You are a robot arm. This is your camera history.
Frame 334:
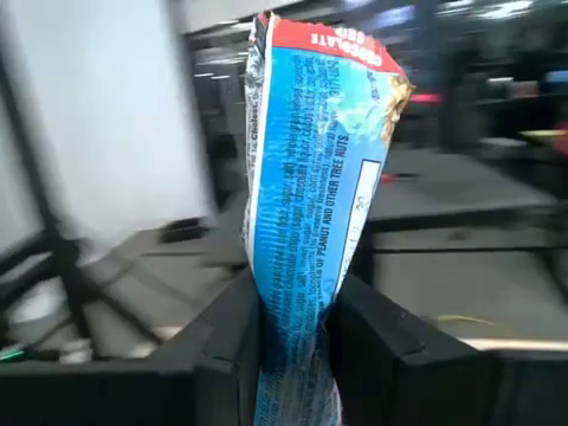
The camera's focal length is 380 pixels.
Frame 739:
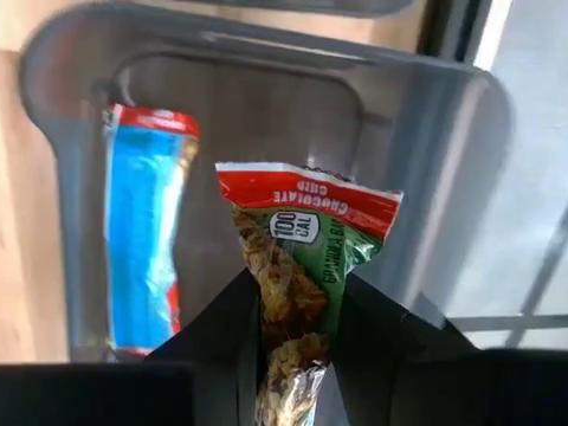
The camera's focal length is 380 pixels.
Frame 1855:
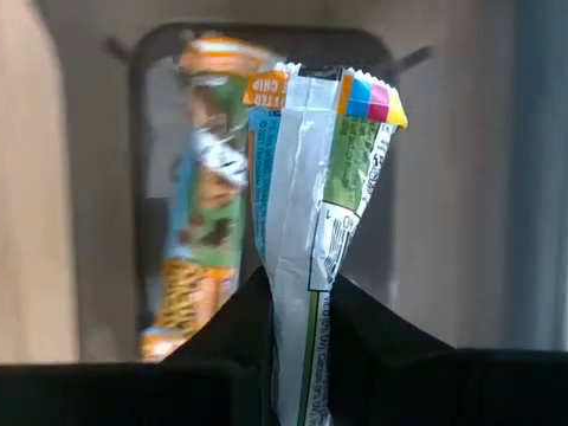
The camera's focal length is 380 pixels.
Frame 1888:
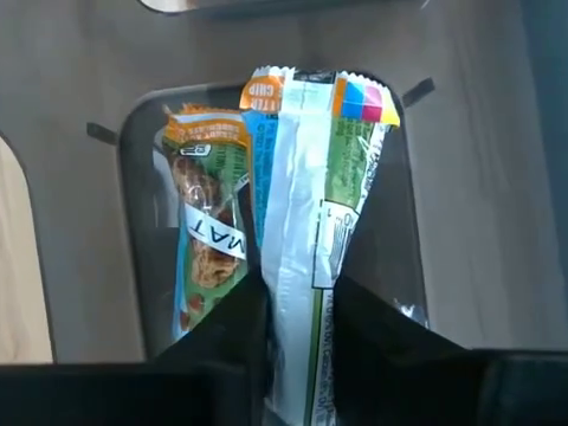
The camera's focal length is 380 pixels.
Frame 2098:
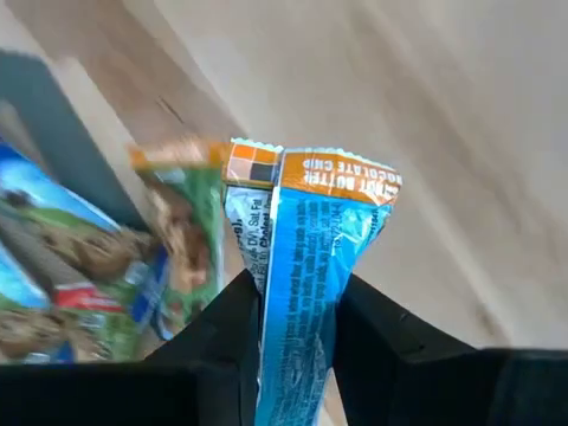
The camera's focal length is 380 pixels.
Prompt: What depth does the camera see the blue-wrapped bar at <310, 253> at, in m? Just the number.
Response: 0.08

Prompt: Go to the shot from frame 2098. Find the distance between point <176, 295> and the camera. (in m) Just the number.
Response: 0.16

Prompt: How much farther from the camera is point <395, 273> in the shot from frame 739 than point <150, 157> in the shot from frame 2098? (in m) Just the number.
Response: 0.08

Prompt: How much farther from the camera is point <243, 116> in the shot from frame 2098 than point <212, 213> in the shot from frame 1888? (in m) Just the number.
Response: 0.05

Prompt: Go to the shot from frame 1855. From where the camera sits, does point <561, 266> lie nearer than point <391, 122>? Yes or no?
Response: No

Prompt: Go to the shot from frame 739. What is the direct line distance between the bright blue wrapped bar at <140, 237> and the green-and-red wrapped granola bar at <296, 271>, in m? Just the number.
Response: 0.11

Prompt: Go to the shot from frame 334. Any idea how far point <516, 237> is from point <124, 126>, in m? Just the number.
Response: 3.11

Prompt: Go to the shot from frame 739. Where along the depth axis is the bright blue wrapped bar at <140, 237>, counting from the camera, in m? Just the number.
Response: 0.17

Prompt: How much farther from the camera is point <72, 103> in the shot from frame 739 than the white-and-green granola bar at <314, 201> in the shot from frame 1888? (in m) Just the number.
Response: 0.07

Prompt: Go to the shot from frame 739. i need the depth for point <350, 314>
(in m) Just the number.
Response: 0.08

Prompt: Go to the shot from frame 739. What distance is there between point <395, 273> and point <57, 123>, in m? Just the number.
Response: 0.20

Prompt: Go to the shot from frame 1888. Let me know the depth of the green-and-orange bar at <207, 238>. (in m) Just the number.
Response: 0.12

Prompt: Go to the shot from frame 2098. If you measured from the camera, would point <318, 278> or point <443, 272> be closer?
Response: point <318, 278>

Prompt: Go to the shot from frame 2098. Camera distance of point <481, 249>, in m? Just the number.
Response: 0.17

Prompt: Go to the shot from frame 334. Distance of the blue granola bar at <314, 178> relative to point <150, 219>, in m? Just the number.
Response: 3.34

